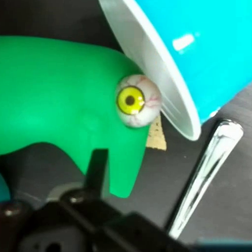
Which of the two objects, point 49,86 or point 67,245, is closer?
point 67,245

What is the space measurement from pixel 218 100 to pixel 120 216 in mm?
87

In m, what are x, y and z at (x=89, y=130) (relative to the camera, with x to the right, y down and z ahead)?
(-0.018, 0.002, 0.178)

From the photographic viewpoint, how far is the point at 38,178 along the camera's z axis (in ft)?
0.83

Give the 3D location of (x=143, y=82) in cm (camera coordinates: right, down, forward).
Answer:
(0.8, -2.1, 17.3)

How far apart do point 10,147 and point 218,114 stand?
0.13 meters

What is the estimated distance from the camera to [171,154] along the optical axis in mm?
246

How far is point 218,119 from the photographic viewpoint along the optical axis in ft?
0.79

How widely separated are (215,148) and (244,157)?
23 millimetres

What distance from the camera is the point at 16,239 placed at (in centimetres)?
9.6

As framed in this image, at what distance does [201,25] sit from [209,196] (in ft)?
0.46

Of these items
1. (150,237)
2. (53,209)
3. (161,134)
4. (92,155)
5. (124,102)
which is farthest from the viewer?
(161,134)

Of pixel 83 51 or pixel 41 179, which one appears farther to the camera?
pixel 41 179

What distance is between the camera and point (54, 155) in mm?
249

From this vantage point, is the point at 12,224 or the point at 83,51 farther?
the point at 83,51

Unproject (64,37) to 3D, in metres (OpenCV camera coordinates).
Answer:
(-0.040, -0.058, 0.235)

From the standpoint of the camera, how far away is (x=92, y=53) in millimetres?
193

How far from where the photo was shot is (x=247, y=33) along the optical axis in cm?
15.3

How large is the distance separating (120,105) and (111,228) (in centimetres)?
8.8

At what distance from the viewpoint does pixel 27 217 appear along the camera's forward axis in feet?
0.35

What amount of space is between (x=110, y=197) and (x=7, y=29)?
0.436 ft

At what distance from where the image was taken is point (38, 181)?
253mm

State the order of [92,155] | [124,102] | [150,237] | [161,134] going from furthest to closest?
[161,134] → [124,102] → [92,155] → [150,237]
